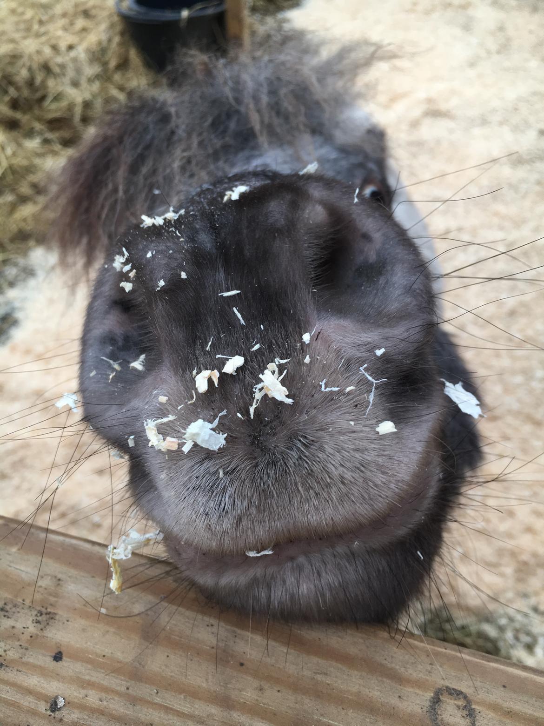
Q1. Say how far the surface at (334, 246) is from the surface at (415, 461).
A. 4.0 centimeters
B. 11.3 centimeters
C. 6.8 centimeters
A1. C

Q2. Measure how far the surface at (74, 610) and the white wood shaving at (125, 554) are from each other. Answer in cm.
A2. 2.0 centimeters.

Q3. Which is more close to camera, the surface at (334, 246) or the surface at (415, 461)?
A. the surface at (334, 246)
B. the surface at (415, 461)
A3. B

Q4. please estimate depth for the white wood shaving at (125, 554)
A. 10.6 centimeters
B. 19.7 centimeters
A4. B

